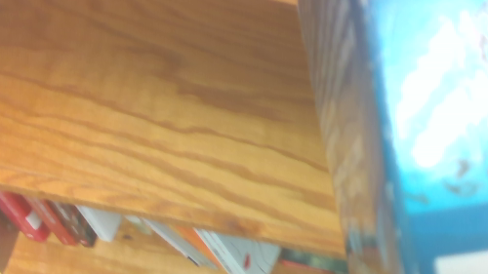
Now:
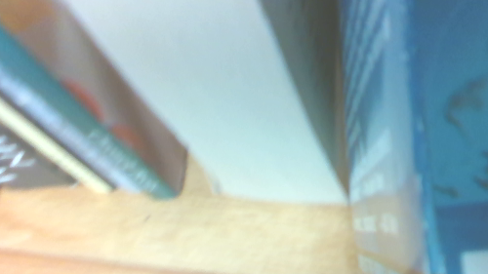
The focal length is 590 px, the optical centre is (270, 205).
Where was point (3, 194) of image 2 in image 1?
out of view
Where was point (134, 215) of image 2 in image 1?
out of view
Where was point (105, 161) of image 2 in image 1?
out of view
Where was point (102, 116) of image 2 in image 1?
out of view
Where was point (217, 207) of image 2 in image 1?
out of view
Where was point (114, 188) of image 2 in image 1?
out of view
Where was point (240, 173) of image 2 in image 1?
out of view
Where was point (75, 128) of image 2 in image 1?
out of view
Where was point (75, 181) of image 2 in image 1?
out of view
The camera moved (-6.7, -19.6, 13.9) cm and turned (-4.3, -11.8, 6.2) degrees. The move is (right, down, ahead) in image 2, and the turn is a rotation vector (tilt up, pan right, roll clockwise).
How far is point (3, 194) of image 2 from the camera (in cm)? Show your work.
In image 1: out of view, so can't triangulate
Depth by eye ~ 18.7 cm
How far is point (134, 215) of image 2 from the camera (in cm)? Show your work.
In image 1: out of view, so can't triangulate
Depth by eye ~ 18.1 cm
